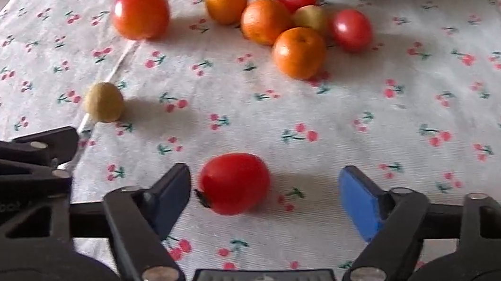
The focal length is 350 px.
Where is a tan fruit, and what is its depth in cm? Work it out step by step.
Location: (104, 101)
Opposite edges: (104, 81), (104, 123)
Apparent size = 123 - 81 = 42 px
Actual size ≈ 2.5 cm
Distance from the camera = focal length * actual size / apparent size = 350 * 2.5 / 42 = 20.8 cm
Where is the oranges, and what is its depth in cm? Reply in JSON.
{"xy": [299, 51], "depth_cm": 20.8}
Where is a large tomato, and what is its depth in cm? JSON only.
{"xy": [141, 10], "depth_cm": 22.5}
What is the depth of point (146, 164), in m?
0.19
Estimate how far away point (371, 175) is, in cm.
18.0
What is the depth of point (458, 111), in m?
0.20
